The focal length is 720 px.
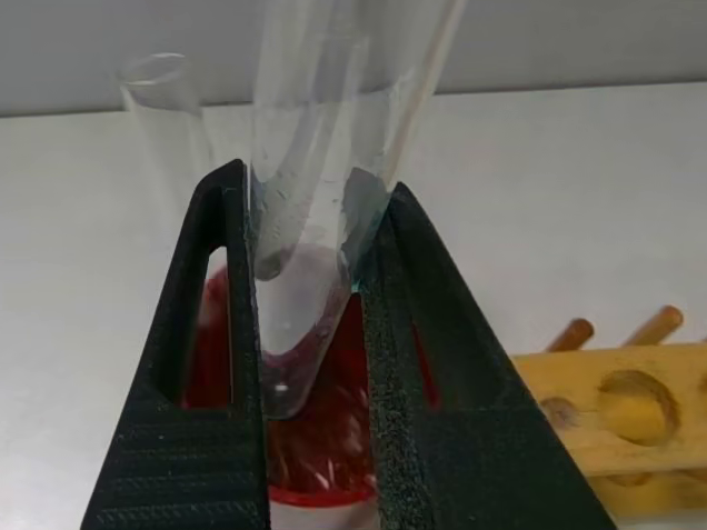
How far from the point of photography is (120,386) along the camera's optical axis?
295mm

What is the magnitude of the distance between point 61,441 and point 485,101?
0.272 meters

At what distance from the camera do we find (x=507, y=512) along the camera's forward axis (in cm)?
7.4

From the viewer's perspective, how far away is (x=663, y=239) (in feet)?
1.190

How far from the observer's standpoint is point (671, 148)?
15.45 inches

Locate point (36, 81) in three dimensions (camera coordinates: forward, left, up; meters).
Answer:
(0.342, 0.162, 0.094)

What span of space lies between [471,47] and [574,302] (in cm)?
13.6

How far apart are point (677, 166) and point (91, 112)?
0.996 feet

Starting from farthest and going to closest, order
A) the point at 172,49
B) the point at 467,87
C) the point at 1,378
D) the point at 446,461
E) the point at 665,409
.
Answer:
the point at 467,87
the point at 172,49
the point at 1,378
the point at 665,409
the point at 446,461

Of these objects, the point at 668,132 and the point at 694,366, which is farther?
the point at 668,132

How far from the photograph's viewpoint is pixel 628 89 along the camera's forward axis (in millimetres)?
411

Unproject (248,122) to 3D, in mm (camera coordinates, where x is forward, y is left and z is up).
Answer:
(372, 56, 75)

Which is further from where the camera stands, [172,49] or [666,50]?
[666,50]

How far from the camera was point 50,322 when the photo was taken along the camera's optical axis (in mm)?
304

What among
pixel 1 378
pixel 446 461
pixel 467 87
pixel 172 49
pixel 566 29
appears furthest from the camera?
pixel 467 87

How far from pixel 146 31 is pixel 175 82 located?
3.5cm

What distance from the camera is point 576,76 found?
403mm

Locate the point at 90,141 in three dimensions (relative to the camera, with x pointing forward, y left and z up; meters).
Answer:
(0.355, 0.137, 0.064)

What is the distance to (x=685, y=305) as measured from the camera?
346 mm

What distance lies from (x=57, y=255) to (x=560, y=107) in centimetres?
27.2

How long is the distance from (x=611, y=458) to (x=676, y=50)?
265 millimetres

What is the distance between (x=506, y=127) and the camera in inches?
15.28

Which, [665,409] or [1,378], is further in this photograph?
[1,378]
